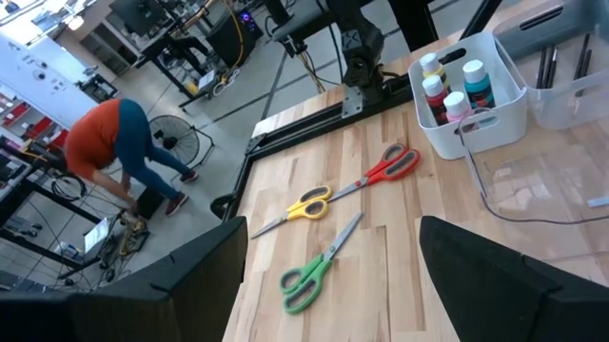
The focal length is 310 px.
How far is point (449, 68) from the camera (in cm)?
55.1
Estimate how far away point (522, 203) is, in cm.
38.3
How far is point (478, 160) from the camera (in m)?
0.457
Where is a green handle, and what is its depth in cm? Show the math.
Pixel: (297, 303)
Opposite edges: (290, 313), (326, 260)
Apparent span = √((326 − 290)² + (313 − 260)²) = 64 px
True span ≈ 9.4 cm
Depth = focal length × true span ÷ apparent span = 310 × 9.4 ÷ 64 = 45.5 cm
